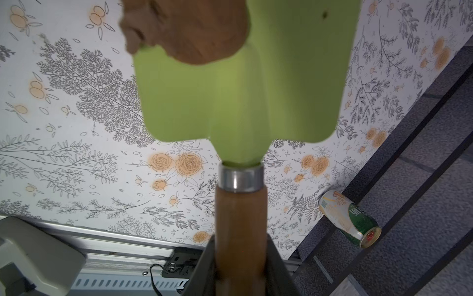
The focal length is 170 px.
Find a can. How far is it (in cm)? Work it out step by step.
Position in the image: (350, 217)
Endpoints: (339, 229), (358, 206)
Size in pixels = √((358 - 339)² + (229 - 206)²) = 30 px
True size ≈ 6.1 cm
Distance = focal length × true size / size in pixels = 170 × 6.1 / 30 = 34.6 cm
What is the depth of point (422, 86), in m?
0.382
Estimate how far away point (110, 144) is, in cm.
21.4
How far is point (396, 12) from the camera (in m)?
0.279
